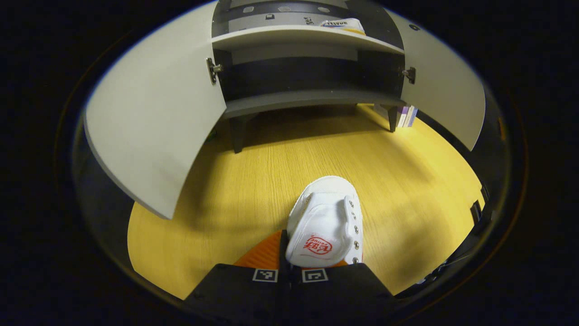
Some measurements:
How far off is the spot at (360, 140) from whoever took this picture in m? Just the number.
0.335
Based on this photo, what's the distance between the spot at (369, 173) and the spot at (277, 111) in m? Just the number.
0.373
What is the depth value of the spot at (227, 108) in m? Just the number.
0.252
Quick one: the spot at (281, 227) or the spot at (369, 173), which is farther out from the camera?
spot at (369, 173)
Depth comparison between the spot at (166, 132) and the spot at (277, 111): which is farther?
spot at (277, 111)
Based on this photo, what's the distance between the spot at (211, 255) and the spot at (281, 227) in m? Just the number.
0.134
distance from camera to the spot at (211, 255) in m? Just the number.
0.166
